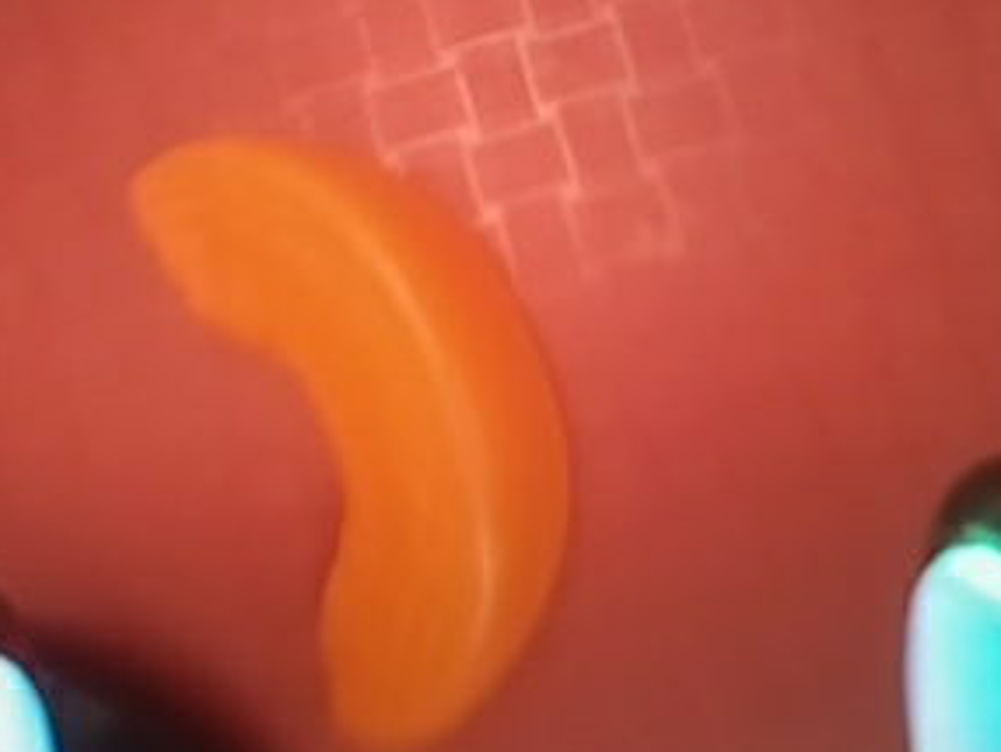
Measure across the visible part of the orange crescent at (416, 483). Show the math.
Actual span ~ 5.7 cm
Endpoints: (283, 144), (496, 688)
Apparent span = sqrt((496 - 283)**2 + (688 - 144)**2) = 584 px
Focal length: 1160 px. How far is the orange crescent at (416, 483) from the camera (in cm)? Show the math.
Depth = focal length * actual span / apparent span = 1160 * 5.7 / 584 = 11.3 cm
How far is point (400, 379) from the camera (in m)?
0.108
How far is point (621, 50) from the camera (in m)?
0.120
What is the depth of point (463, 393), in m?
0.106
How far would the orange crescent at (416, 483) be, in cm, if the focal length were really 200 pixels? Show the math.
Depth = focal length * actual span / apparent span = 200 * 5.7 / 584 = 2.0 cm
